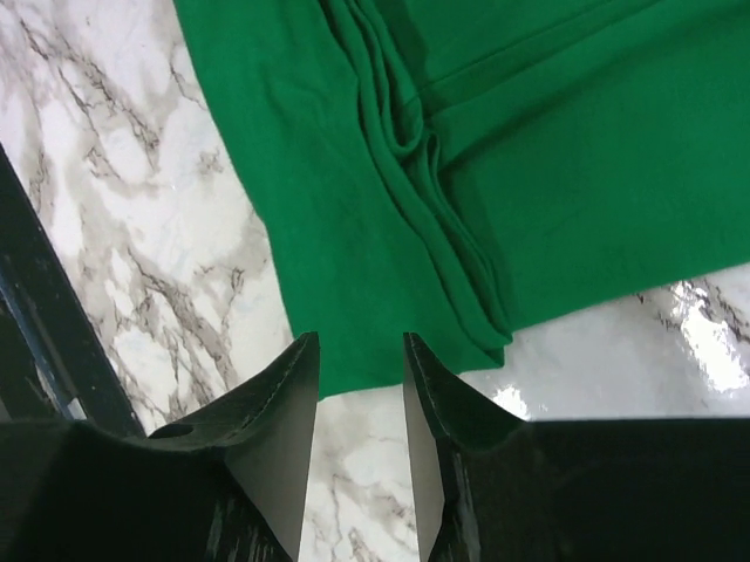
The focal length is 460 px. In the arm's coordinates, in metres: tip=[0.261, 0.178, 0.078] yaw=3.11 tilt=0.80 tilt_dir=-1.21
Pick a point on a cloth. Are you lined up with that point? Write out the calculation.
Cloth: pixel (475, 170)
Going straight down, the gripper lands at: (403, 315)
Offset right in the picture ≈ 0.026 m
Offset up in the picture ≈ 0.058 m
Picture right, in the arm's axes = (cos(yaw), sin(yaw)) = (cos(3.11), sin(3.11)) = (-1.000, 0.032)
Picture up, in the arm's axes = (-sin(yaw), cos(yaw)) = (-0.032, -1.000)
Move = offset right × picture right + offset up × picture up = 0.026 × (-1.000, 0.032) + 0.058 × (-0.032, -1.000) = (-0.028, -0.057) m
Target = tip + move = (0.261, 0.178) + (-0.028, -0.057) = (0.233, 0.121) m
Distance to move = √((-0.028)² + (-0.057)²) = 0.064 m
Lined up (within 0.02 m)? 0.064 ≥ 0.02, so no
